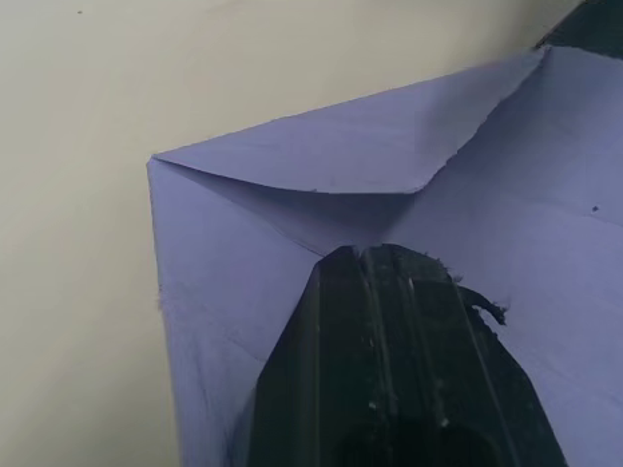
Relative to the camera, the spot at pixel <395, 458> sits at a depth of 2 in.
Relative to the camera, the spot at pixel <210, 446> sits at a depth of 3 in.
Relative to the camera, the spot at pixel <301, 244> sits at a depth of 4 in.
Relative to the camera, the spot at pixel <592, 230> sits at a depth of 4 in.
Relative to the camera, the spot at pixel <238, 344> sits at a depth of 3 in.
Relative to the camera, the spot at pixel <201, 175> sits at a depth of 4 in.
